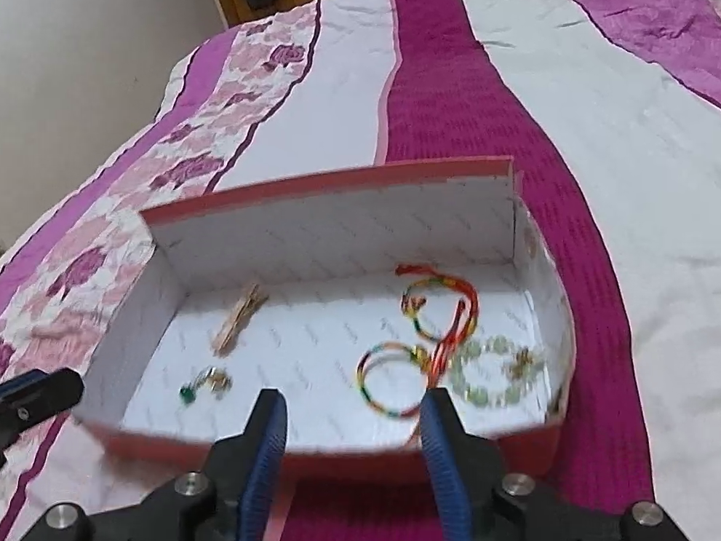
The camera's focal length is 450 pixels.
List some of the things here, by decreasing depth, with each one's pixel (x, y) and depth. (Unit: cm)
white cardboard box: [284, 285], 34.0 cm
colorful braided bracelet: [434, 364], 24.4 cm

